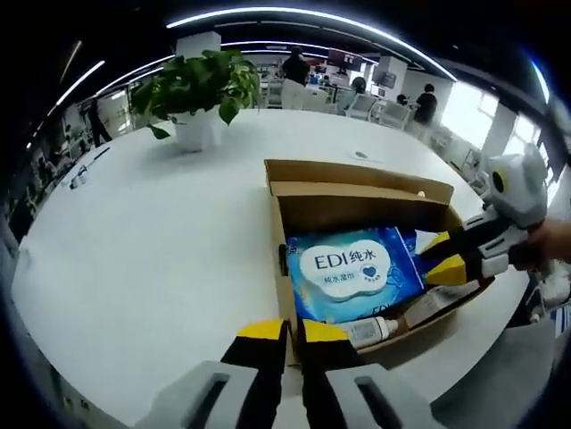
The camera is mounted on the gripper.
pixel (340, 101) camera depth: 211.3cm.
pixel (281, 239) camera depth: 15.5cm.
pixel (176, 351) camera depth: 14.6cm.
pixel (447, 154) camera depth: 300.0cm.
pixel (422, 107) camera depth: 213.5cm.
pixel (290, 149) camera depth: 48.0cm.
